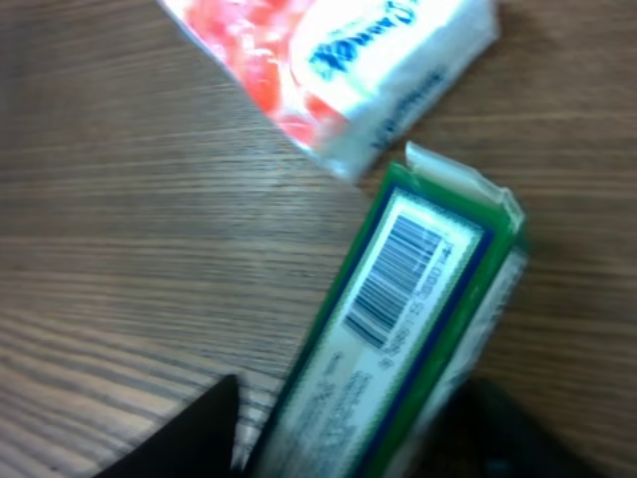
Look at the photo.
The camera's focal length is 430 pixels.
1. Can you tell how far point column 591, row 434 is from the camera? [meters] Just the number.
0.086
2. How far is point column 542, row 416 from where the picture was taken? [meters] Just the number.
0.091
3. Is point column 167, row 218 in excess of 0.1 meters from the lens? (Y/N)
Y
4. what is distance of point column 624, row 457 to the camera
[meters] Just the number.
0.083
